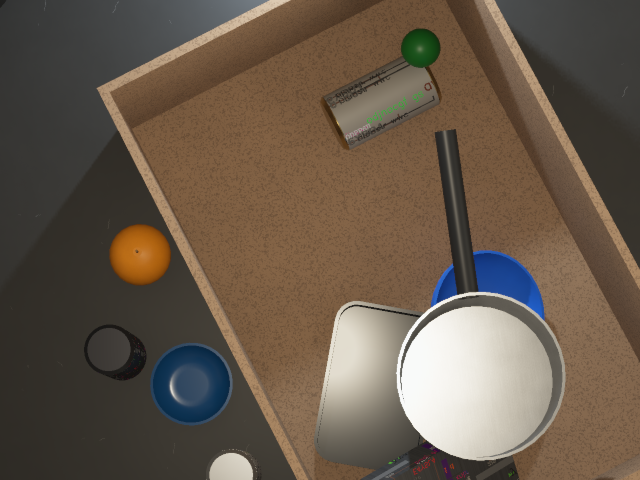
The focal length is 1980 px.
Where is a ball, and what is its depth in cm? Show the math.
Location: (420, 48)
Edge pixels: (406, 34), (434, 61)
Size in the image = sqrt((434 - 406)^2 + (61 - 34)^2) = 39 px
Actual size: about 4.2 cm
Depth = focal length * actual size / size in the image = 1980 * 4.2 / 39 = 213.2 cm
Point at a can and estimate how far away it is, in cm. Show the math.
Location: (115, 352)
Edge pixels: (104, 374), (126, 330)
Size in the image = sqrt((126 - 104)^2 + (374 - 330)^2) = 49 px
Actual size: about 5.1 cm
Depth = focal length * actual size / size in the image = 1980 * 5.1 / 49 = 206.1 cm
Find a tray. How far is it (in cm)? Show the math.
Location: (365, 388)
Edge pixels: (363, 467), (392, 307)
Size in the image = sqrt((392 - 363)^2 + (467 - 307)^2) = 163 px
Actual size: about 17.9 cm
Depth = focal length * actual size / size in the image = 1980 * 17.9 / 163 = 217.4 cm
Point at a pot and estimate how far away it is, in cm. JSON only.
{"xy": [477, 353], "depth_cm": 208.5}
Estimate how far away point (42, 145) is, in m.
2.219
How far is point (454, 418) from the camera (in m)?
2.076
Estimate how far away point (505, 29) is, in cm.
200.5
